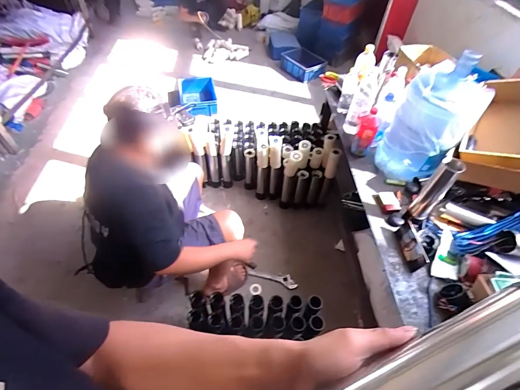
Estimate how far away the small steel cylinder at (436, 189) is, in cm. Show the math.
Opposite edges: (459, 159), (411, 217)
Physical size ≈ 25.1 cm
Apparent size = √((459 − 411)² + (217 − 159)²) = 75 px
Focal length ≈ 300 px
Distance = focal length × physical size / apparent size = 300 × 25.1 / 75 = 100.4 cm
